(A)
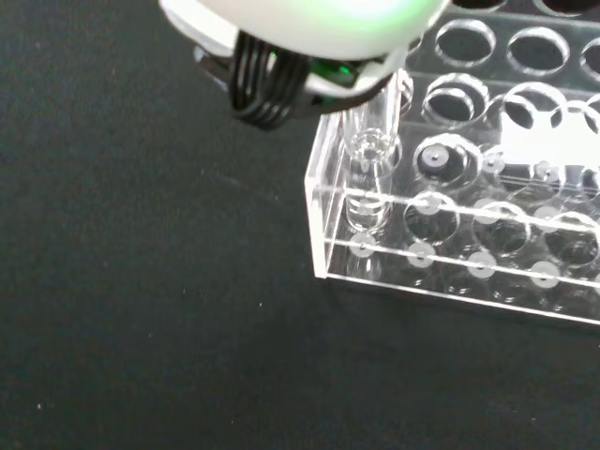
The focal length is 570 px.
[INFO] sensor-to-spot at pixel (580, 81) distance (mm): 275
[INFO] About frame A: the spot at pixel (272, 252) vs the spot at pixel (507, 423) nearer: spot at pixel (507, 423)
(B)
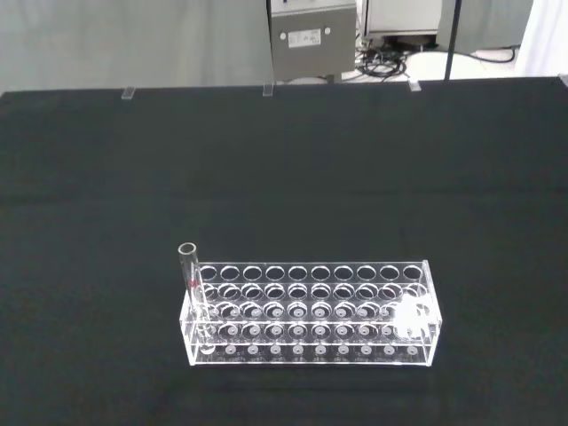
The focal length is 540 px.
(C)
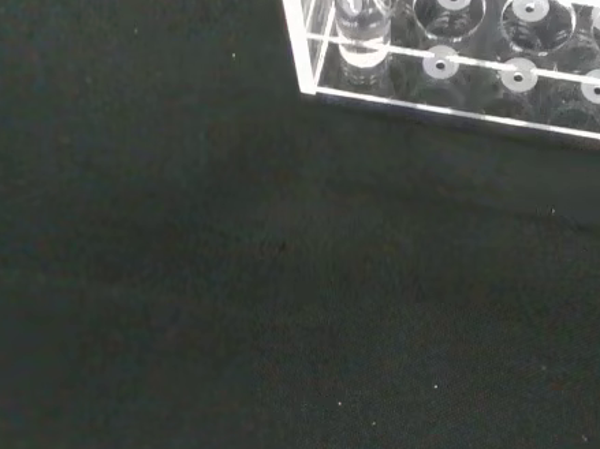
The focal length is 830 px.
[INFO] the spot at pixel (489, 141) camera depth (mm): 251
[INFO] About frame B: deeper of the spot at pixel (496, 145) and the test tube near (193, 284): spot at pixel (496, 145)
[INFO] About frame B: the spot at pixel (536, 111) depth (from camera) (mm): 933
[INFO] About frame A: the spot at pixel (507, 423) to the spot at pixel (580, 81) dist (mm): 166
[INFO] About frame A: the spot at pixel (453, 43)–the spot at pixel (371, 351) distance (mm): 164
